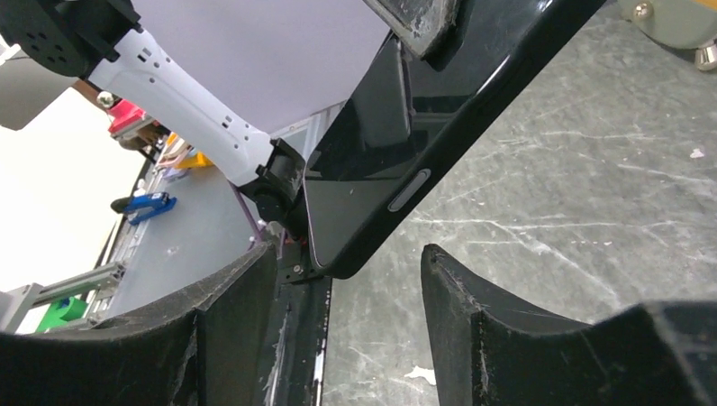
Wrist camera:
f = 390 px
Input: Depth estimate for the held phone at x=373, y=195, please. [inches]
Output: 5.2 in
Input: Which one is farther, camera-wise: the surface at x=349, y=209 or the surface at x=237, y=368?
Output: the surface at x=349, y=209
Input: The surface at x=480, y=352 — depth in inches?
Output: 2.9 in
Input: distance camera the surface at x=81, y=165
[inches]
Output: 108.5 in
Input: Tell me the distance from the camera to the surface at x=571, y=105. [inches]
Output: 20.1 in
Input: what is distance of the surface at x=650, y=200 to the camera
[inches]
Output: 15.3 in
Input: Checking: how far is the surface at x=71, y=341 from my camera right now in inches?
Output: 1.8 in
